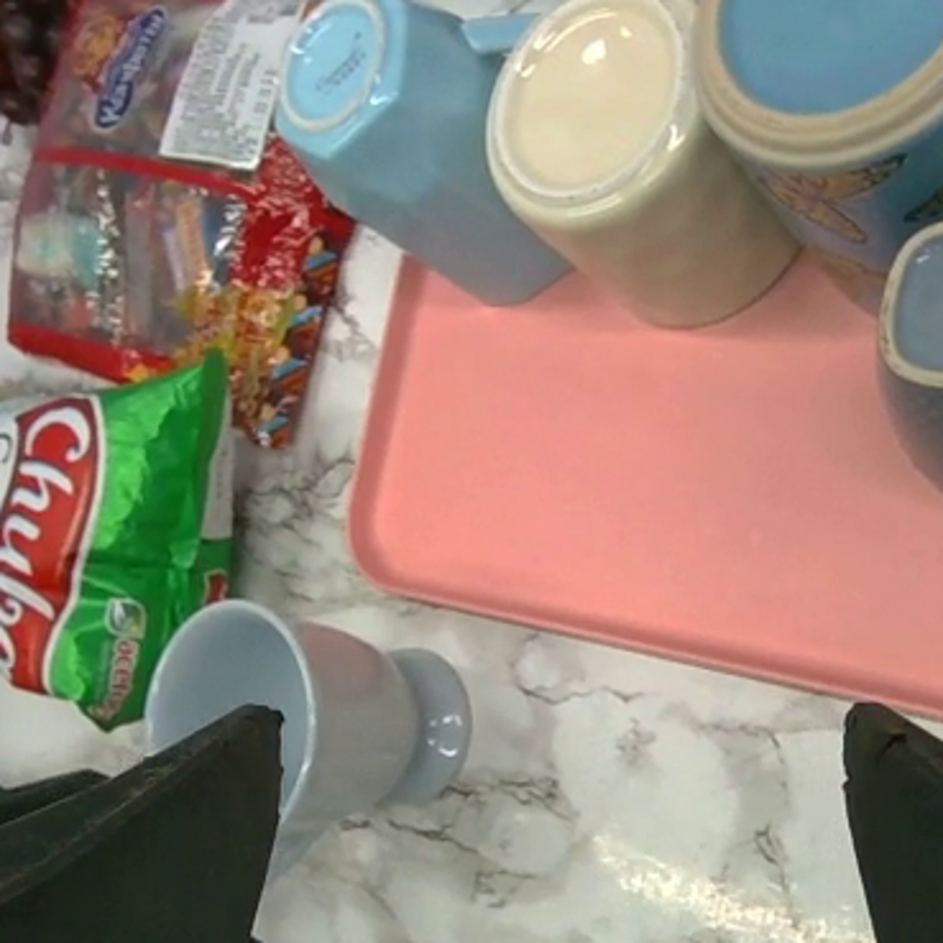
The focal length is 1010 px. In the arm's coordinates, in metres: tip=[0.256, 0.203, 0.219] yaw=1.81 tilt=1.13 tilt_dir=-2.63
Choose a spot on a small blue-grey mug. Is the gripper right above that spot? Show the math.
Small blue-grey mug: pixel (392, 80)
Spot straight below the gripper: (898, 759)
Offset right in the picture ≈ -0.115 m
Offset up in the picture ≈ 0.212 m
Picture right, in the arm's axes = (cos(yaw), sin(yaw)) = (cos(1.81), sin(1.81)) = (-0.237, 0.972)
Picture up, in the arm's axes = (-sin(yaw), cos(yaw)) = (-0.972, -0.237)
Move = offset right × picture right + offset up × picture up = -0.115 × (-0.237, 0.972) + 0.212 × (-0.972, -0.237) = (-0.179, -0.162) m
New position = tip + move = (0.256, 0.203) + (-0.179, -0.162) = (0.077, 0.041) m
Distance to move = √((-0.179)² + (-0.162)²) = 0.241 m
Lined up (within 0.02 m)? 0.241 ≥ 0.02, so no
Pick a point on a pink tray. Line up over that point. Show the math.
Pink tray: pixel (704, 497)
Spot straight below the gripper: (898, 759)
Offset right in the picture ≈ -0.063 m
Offset up in the picture ≈ 0.096 m
Picture right, in the arm's axes = (cos(yaw), sin(yaw)) = (cos(1.81), sin(1.81)) = (-0.237, 0.972)
Picture up, in the arm's axes = (-sin(yaw), cos(yaw)) = (-0.972, -0.237)
Move = offset right × picture right + offset up × picture up = -0.063 × (-0.237, 0.972) + 0.096 × (-0.972, -0.237) = (-0.078, -0.084) m
New position = tip + move = (0.256, 0.203) + (-0.078, -0.084) = (0.178, 0.119) m
Distance to move = √((-0.078)² + (-0.084)²) = 0.115 m
Lined up already (within 0.02 m)? 0.115 ≥ 0.02, so no
